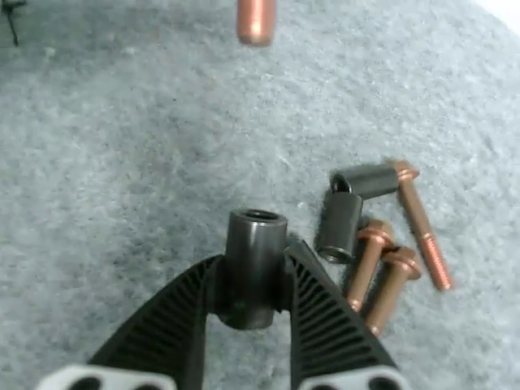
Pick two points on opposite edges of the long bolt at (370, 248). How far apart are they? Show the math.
True size: about 4.1 cm
Edge pixels: (348, 291), (385, 222)
Apparent size = sqrt((385 - 348)^2 + (291 - 222)^2) = 78 px
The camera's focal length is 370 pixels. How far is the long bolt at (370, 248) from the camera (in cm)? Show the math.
Depth = focal length * true size / apparent size = 370 * 4.1 / 78 = 19.4 cm
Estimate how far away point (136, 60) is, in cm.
22.5
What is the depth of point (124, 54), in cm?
22.5
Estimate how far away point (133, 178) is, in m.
0.184
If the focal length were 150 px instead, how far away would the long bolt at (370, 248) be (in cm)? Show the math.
Depth = focal length * true size / apparent size = 150 * 4.1 / 78 = 7.9 cm
